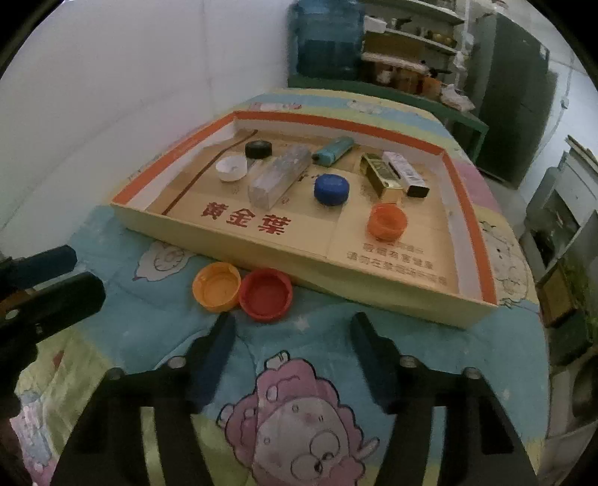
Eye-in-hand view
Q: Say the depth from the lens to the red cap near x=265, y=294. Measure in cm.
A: Roughly 13.0 cm.
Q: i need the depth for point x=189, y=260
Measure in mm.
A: Roughly 153 mm.
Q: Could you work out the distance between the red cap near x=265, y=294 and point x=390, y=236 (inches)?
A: Roughly 3.9 in.
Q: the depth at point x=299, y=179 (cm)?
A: Roughly 20.9 cm.
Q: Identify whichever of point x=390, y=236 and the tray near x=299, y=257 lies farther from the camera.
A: Point x=390, y=236.
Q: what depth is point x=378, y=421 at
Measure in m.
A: Roughly 0.090 m.
